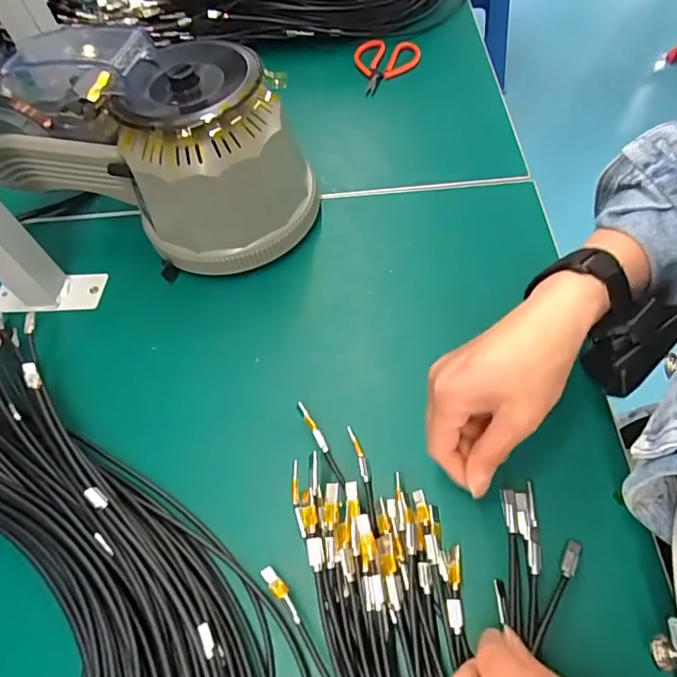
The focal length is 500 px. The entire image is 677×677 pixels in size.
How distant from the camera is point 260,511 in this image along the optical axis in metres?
0.357

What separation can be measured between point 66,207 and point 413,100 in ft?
1.374

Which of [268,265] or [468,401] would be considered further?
[268,265]

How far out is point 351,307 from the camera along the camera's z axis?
0.426 meters

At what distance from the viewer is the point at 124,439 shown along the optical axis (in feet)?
1.258

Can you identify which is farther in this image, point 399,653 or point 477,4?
point 477,4

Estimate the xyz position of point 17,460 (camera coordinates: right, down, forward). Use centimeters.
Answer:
(-21.4, 8.0, 35.7)

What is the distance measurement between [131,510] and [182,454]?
50 mm

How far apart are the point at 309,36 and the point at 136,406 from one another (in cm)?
51.9

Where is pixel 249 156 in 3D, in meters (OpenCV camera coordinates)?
(-0.067, -0.139, 0.377)

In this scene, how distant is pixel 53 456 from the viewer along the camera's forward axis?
0.355 meters

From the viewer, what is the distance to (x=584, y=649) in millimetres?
298

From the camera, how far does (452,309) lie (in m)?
0.421

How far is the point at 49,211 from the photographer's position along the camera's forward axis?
0.526 m

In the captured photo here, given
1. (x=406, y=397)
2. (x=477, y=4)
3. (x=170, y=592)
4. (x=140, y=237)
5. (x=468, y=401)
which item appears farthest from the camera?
(x=477, y=4)

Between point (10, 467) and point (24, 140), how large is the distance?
262mm

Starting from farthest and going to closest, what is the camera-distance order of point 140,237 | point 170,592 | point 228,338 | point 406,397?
point 140,237
point 228,338
point 406,397
point 170,592

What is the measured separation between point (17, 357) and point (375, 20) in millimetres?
574

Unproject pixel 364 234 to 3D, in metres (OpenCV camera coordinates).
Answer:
(0.025, -0.099, 0.466)

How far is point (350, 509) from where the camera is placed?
12.35 inches

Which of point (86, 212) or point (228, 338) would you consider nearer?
point (228, 338)

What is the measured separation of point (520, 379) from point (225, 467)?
0.708 ft

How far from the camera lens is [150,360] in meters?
0.421
